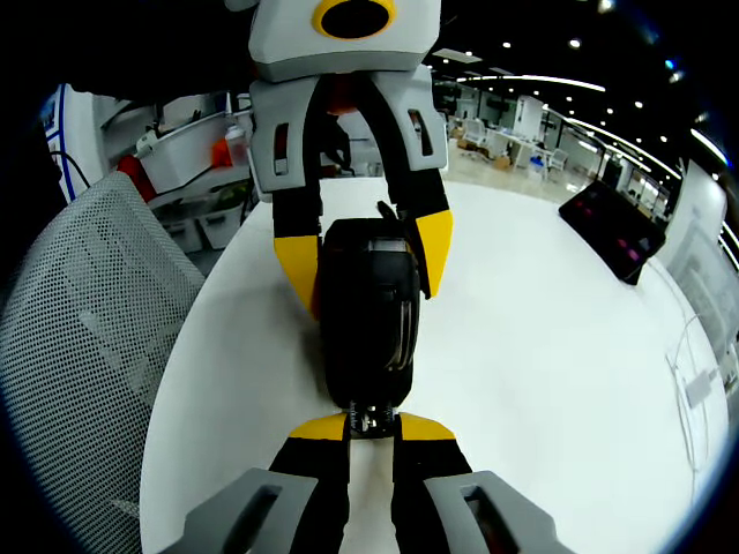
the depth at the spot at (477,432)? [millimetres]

119

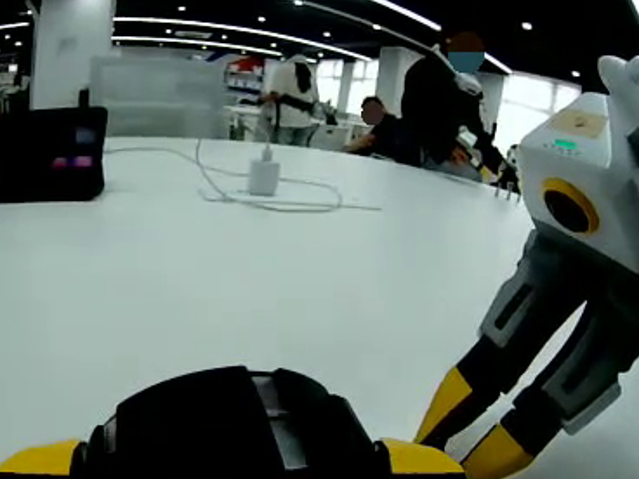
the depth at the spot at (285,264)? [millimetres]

358

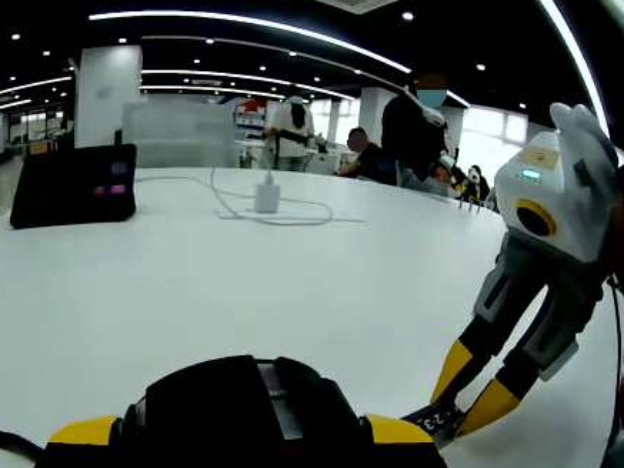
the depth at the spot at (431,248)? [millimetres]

567

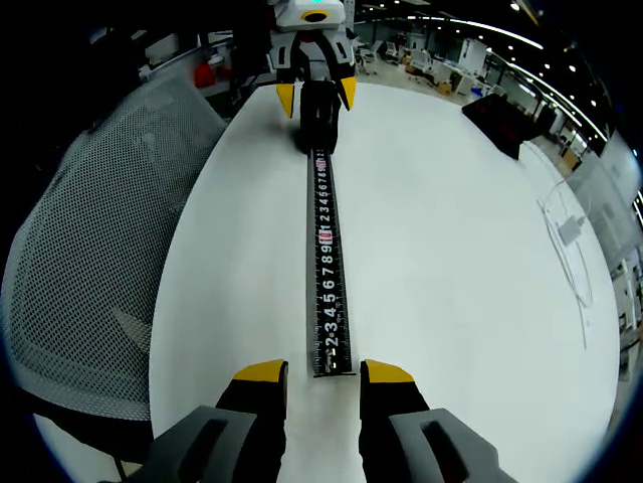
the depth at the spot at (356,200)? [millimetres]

199

